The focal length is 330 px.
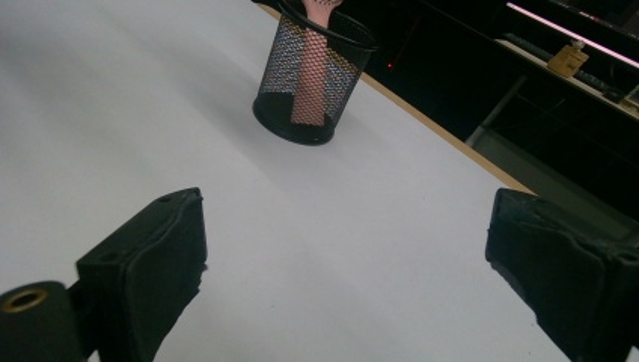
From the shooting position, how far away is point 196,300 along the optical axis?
156 mm

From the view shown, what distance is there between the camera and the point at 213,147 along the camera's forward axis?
24.6 centimetres

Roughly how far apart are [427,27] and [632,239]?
1324 millimetres

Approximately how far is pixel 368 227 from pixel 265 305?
0.105m

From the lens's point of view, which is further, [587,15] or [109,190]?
[587,15]

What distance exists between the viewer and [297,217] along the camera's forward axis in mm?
225

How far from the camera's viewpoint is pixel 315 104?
276 mm

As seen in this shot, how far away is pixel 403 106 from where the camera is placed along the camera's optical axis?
53.3 centimetres

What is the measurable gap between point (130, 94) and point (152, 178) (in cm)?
9.7

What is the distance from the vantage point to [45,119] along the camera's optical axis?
203mm

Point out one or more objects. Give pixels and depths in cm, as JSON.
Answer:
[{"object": "cup", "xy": [309, 76], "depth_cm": 26.0}]

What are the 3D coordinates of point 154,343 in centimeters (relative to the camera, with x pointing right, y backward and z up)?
(-3.3, -6.5, -3.2)

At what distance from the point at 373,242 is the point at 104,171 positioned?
0.583ft

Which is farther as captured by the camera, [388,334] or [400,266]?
[400,266]

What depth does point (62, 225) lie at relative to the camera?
0.518 feet

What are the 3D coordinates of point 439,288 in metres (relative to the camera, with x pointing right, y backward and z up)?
(0.083, -0.226, -0.075)

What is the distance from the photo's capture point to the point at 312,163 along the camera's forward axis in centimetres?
28.1

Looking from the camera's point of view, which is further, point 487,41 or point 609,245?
point 487,41
